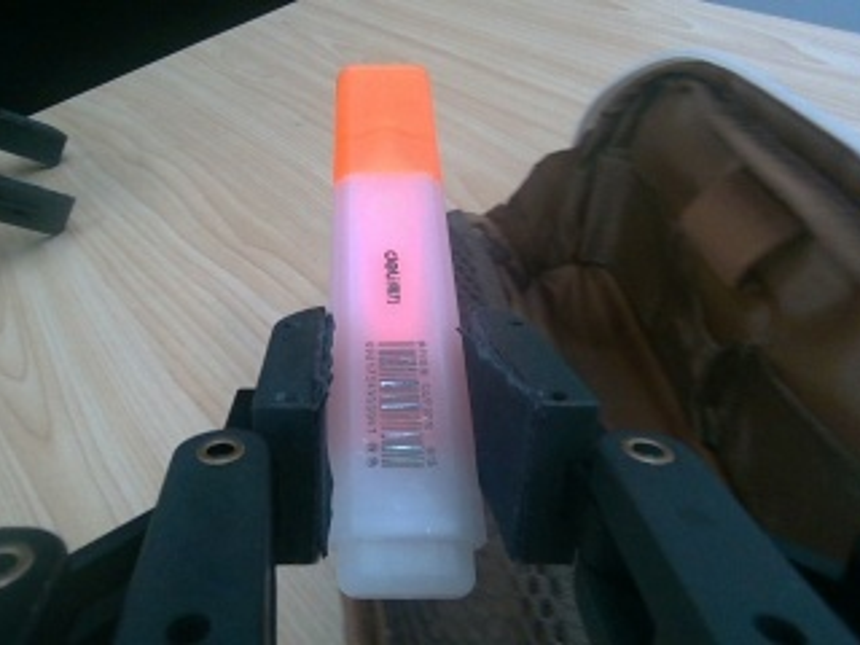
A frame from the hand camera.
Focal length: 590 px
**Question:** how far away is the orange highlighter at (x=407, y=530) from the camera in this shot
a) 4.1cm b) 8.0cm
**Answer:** b) 8.0cm

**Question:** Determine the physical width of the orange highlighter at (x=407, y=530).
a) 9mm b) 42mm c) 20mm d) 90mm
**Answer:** c) 20mm

